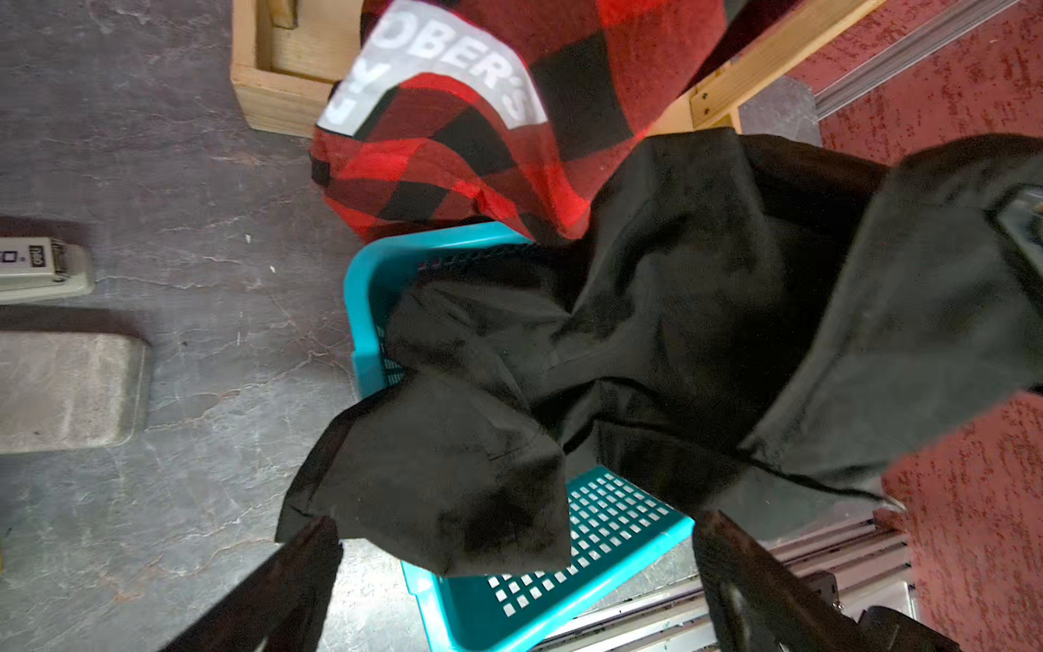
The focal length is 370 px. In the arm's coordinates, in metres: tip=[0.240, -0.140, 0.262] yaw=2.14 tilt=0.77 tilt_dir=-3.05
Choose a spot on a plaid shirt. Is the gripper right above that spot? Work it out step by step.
Plaid shirt: pixel (490, 110)
Going straight down, the gripper lands at: (436, 467)
Gap right in the image ~ 0.007 m
Gap up in the image ~ 0.154 m
Image right, in the arm's axes = (cos(yaw), sin(yaw)) = (cos(2.14), sin(2.14)) = (-0.539, 0.842)
Image up, in the arm's axes = (-sin(yaw), cos(yaw)) = (-0.842, -0.539)
Move = gap right * image right + gap up * image up = 0.007 * (-0.539, 0.842) + 0.154 * (-0.842, -0.539) = (-0.133, -0.077) m
New position = tip + move = (0.240, -0.140) + (-0.133, -0.077) = (0.107, -0.217) m
Length of the move = sqrt((-0.133)**2 + (-0.077)**2) = 0.154 m
Lined up (within 0.02 m)? 0.154 >= 0.02, so no
